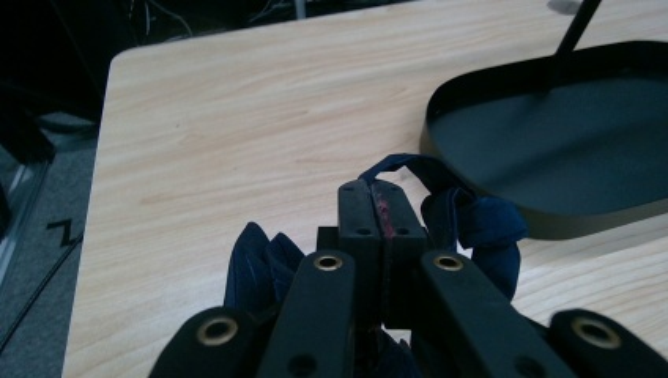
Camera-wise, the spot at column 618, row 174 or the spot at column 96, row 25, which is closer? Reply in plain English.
It's the spot at column 618, row 174.
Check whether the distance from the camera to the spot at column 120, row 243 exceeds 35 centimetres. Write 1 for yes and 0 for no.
0
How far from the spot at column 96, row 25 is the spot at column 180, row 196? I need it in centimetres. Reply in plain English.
About 121 centimetres, straight-line.
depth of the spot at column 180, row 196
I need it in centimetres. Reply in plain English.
About 25 centimetres from the camera.
